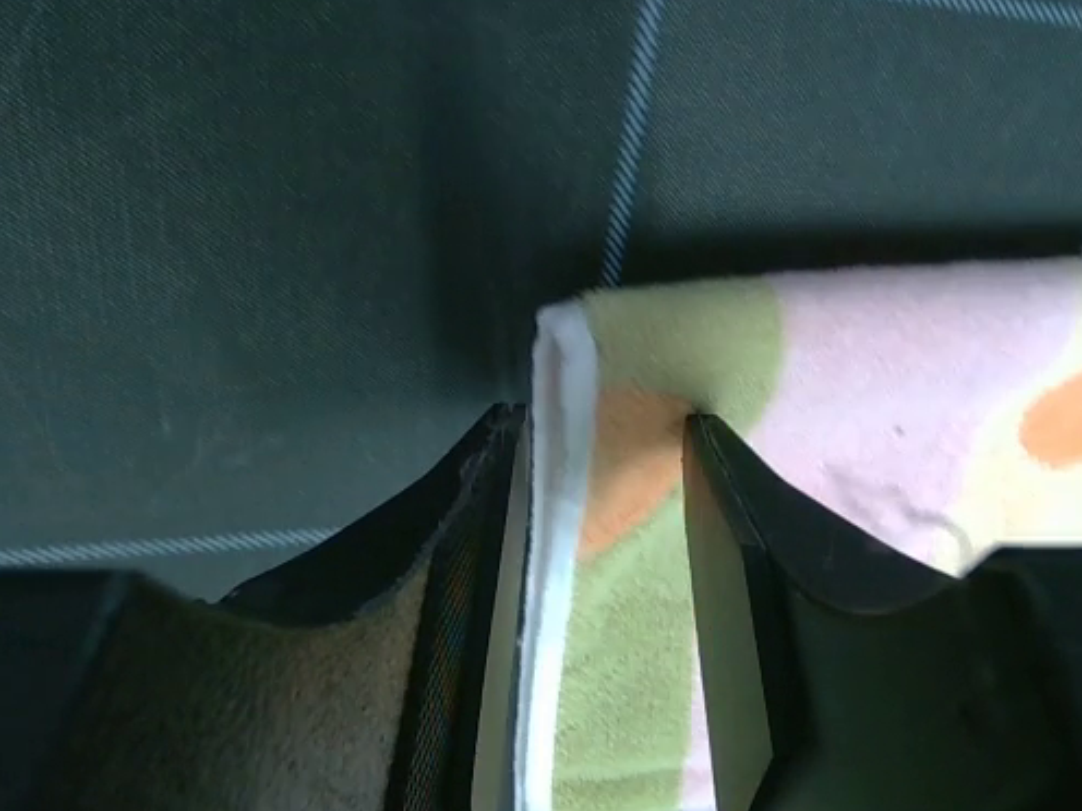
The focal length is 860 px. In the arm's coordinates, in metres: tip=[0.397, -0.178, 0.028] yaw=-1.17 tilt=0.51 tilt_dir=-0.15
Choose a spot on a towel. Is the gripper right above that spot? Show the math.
Towel: pixel (974, 408)
Spot straight below the gripper: (604, 425)
Offset right in the image: about 0.080 m
Offset up in the image: about -0.011 m
Image right, in the arm's axes = (cos(yaw), sin(yaw)) = (cos(-1.17), sin(-1.17)) = (0.390, -0.921)
Image up, in the arm's axes = (-sin(yaw), cos(yaw)) = (0.921, 0.390)
Move = offset right * image right + offset up * image up = 0.080 * (0.390, -0.921) + (-0.011) * (0.921, 0.390) = (0.021, -0.078) m
Goal = tip + move = (0.397, -0.178) + (0.021, -0.078) = (0.418, -0.256) m
Distance to move = sqrt(0.021^2 + (-0.078)^2) = 0.081 m
Lined up (within 0.02 m)? 0.081 >= 0.02, so no
